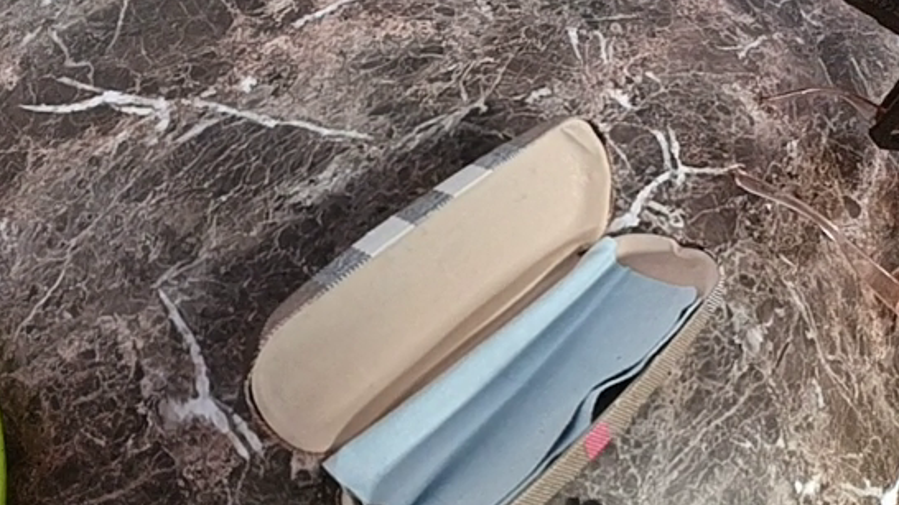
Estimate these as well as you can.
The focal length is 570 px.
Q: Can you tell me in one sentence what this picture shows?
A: An open eyeglass-style case with a beige lining and a folded blue cloth inside lies on a dark, marble-patterned surface.
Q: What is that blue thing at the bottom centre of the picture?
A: It's a folded blue cloth.
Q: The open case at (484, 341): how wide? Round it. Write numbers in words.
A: nine centimetres
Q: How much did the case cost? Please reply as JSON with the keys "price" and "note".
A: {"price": null, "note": "The photo doesn't show what the case cost, so I can't tell."}
